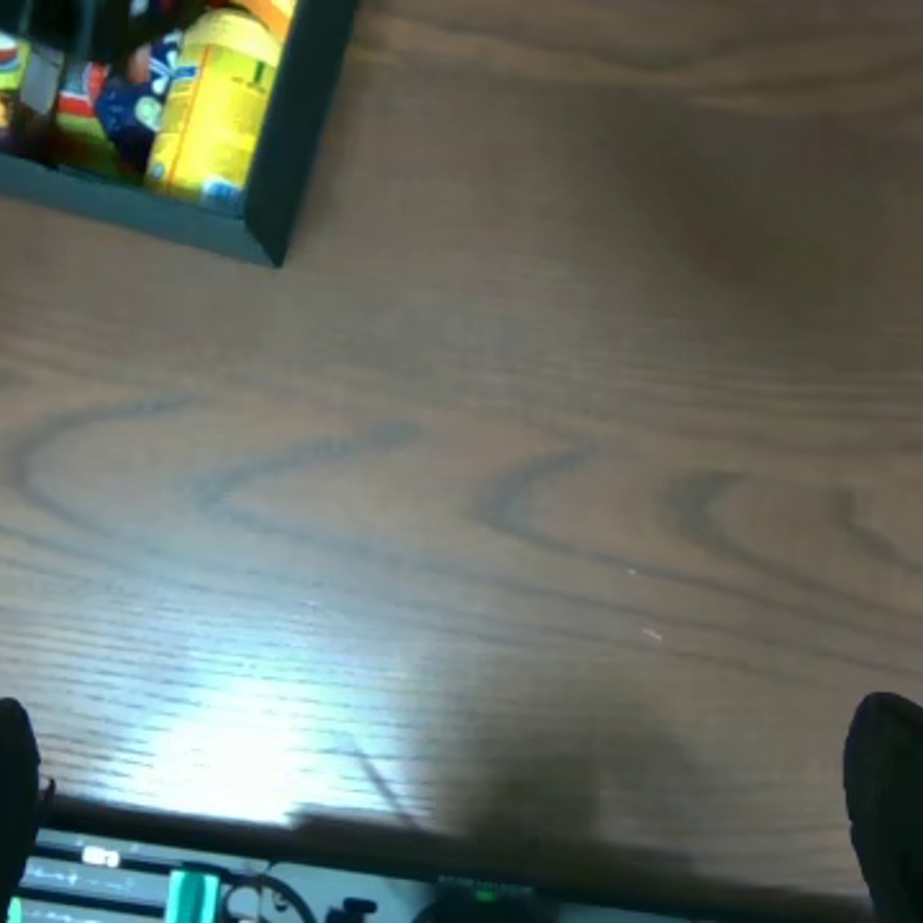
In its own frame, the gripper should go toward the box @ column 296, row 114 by 6.1 cm to the left and 5.7 cm up.
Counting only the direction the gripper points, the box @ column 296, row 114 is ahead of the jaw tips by 32.6 cm.
